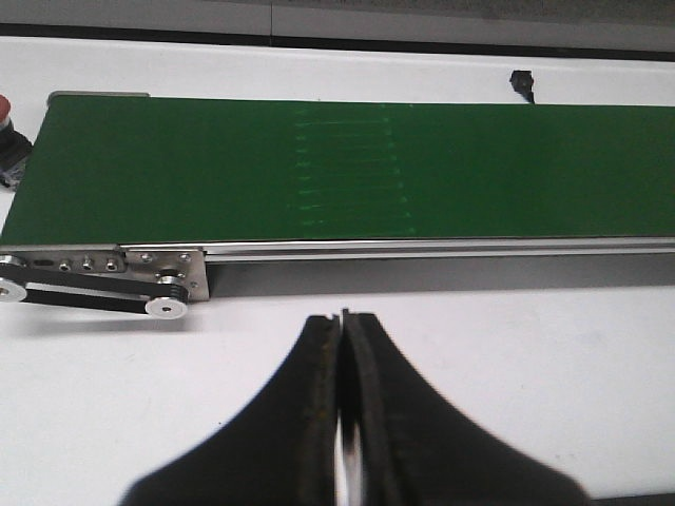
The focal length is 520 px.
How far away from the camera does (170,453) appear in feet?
1.076

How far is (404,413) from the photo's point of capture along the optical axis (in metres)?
0.076

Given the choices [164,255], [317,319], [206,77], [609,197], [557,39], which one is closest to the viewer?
[317,319]

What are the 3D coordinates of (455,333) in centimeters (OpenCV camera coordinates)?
(9.0, 8.0, 39.9)

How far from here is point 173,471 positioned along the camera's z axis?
61 mm

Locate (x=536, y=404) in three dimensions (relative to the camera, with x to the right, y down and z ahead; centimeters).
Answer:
(14.1, 12.4, 37.1)

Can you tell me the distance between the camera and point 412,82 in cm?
58.4

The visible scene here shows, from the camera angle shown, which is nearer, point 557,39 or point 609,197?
point 609,197

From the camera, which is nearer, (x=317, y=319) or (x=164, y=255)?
(x=317, y=319)

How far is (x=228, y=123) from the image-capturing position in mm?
417

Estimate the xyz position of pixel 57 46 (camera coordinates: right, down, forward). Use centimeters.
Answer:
(-30.2, -19.7, 56.2)

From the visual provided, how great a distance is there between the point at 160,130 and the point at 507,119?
0.290m

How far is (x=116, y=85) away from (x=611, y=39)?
575 mm

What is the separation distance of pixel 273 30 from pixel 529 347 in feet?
1.422

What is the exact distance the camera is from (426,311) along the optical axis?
0.409 metres

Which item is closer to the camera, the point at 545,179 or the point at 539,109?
the point at 545,179

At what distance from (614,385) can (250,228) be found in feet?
0.950

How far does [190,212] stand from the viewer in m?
0.358

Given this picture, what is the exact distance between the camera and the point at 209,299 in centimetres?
39.7

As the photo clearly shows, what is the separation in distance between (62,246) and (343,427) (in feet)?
0.926

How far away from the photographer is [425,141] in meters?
0.424

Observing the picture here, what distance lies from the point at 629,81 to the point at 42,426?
0.680 metres

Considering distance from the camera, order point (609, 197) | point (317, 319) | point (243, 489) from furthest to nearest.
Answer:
point (609, 197)
point (317, 319)
point (243, 489)
